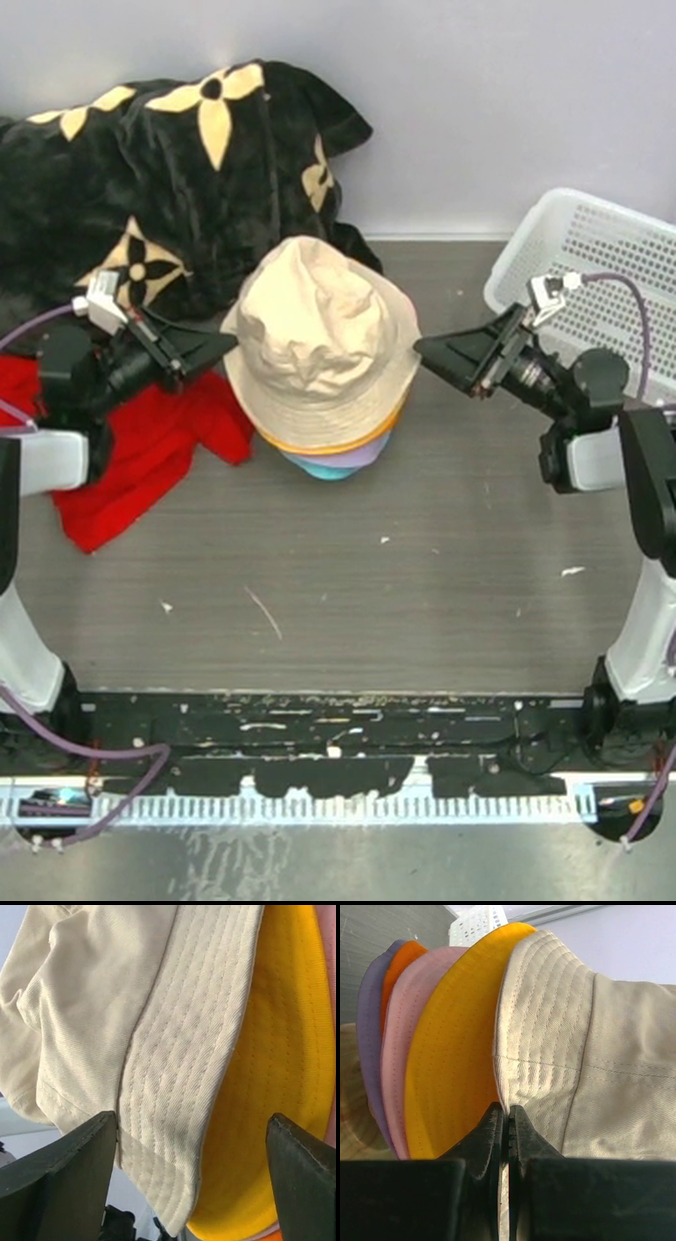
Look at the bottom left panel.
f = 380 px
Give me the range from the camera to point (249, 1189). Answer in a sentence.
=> Point (249, 1189) is at a depth of 169 millimetres.
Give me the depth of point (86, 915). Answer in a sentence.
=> The camera sees point (86, 915) at a depth of 206 millimetres.
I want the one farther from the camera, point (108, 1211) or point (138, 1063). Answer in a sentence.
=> Between point (108, 1211) and point (138, 1063), the one lying at greater depth is point (108, 1211).
